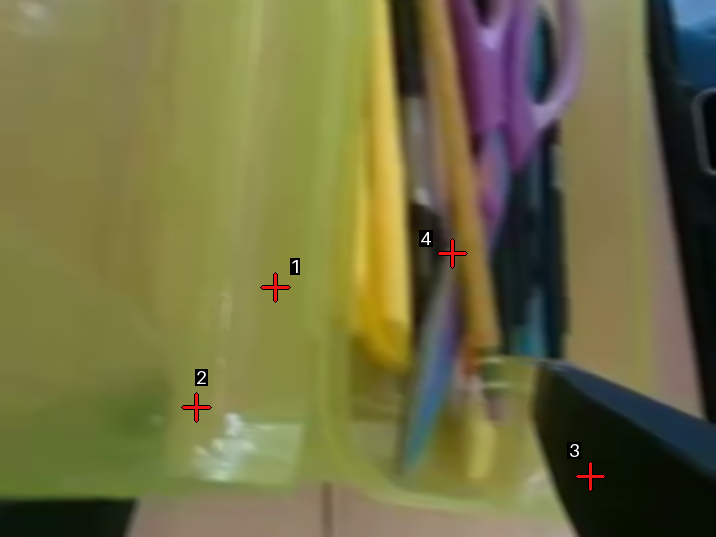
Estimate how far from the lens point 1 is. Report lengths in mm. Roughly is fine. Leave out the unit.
156
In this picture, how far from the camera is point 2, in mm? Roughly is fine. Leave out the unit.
147
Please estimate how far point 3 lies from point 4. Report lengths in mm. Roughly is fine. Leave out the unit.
79
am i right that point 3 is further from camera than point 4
No.
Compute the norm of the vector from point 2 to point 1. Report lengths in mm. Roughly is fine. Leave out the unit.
34
